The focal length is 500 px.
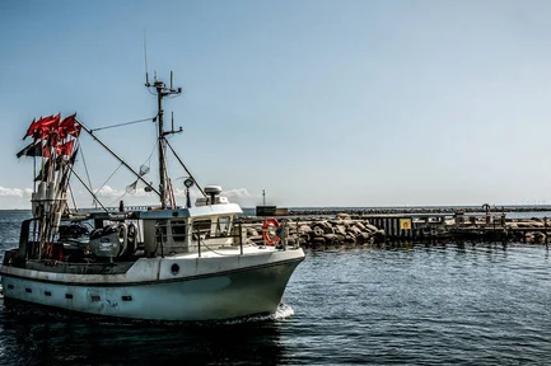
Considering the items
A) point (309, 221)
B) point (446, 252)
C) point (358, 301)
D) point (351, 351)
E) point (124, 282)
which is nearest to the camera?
point (351, 351)

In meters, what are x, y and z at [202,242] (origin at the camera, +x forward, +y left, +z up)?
(18.46, 2.68, -2.19)

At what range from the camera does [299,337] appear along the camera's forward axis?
16.2m

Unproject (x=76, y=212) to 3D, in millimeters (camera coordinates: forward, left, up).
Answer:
(21588, 8609, -1302)

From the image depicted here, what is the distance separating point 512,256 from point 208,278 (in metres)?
28.2

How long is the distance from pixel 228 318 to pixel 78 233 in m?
11.9

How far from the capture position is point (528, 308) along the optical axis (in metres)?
19.9

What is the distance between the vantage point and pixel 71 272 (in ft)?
62.2

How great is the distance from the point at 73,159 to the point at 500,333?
18.1 meters

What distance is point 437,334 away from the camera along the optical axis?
640 inches

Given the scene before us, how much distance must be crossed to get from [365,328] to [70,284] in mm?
11058

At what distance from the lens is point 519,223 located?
5328cm

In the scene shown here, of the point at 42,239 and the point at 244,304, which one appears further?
the point at 42,239

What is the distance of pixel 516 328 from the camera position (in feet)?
55.5

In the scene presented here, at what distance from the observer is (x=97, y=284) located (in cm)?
1816

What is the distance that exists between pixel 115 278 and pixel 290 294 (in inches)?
338

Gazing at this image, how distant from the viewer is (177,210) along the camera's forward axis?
57.9 ft

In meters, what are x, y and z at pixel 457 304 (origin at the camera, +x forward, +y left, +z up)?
(20.75, -7.51, -5.02)

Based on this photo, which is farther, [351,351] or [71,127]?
[71,127]

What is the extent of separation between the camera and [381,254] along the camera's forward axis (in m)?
38.8

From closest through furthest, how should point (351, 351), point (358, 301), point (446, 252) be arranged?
point (351, 351)
point (358, 301)
point (446, 252)

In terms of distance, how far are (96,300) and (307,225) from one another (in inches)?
1338
